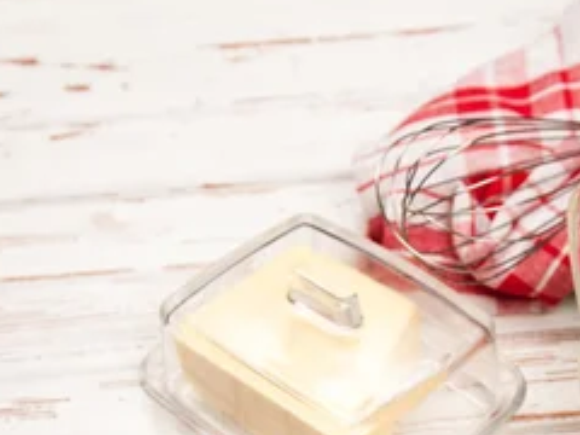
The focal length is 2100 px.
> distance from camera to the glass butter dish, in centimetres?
87.7cm
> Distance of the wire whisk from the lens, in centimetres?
95.4cm
